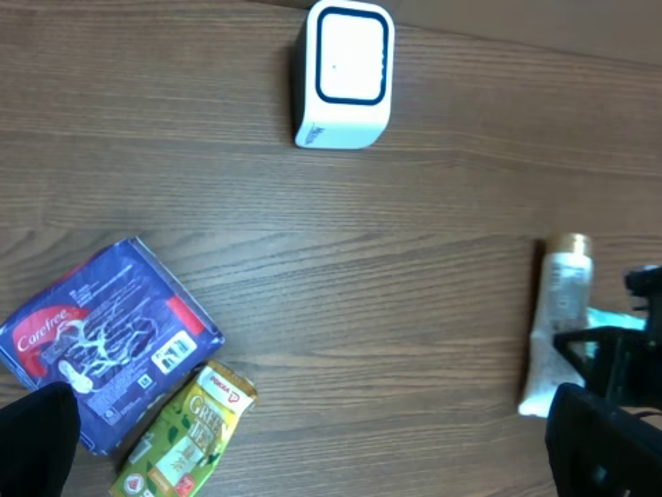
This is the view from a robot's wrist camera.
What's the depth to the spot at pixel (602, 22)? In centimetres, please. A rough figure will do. Maybe 65cm.
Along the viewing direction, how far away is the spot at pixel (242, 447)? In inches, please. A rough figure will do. About 16in.
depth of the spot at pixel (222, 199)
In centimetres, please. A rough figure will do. The camera is 44cm from the spot at pixel (222, 199).
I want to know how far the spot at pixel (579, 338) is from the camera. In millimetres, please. Maybe 477mm.
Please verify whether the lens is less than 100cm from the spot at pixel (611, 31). Yes
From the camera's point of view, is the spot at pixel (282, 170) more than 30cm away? Yes
